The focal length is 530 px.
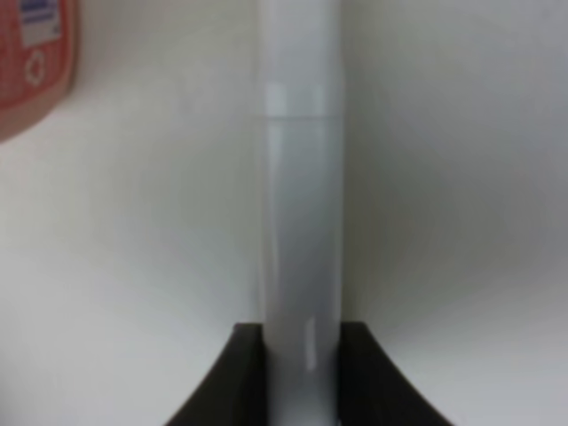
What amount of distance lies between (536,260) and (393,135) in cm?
4.8

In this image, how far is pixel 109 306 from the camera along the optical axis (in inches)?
5.50

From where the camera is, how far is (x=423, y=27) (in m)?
0.108

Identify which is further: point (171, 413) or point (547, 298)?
point (547, 298)

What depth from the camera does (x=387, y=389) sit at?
0.305 ft

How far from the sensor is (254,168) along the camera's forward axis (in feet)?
0.393

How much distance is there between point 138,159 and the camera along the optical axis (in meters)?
0.122

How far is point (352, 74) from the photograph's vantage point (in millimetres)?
112

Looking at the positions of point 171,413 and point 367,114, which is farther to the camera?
point 367,114

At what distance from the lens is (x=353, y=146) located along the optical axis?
0.389 ft

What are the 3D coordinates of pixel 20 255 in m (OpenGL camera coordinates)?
(-0.065, -0.009, -0.134)

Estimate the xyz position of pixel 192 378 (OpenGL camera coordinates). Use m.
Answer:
(-0.017, -0.029, -0.097)

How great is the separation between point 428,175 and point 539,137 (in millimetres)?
24

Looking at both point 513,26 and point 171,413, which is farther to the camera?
point 513,26

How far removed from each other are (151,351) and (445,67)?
10.2cm

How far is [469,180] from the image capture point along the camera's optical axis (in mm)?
122

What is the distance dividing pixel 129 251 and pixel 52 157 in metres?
0.028
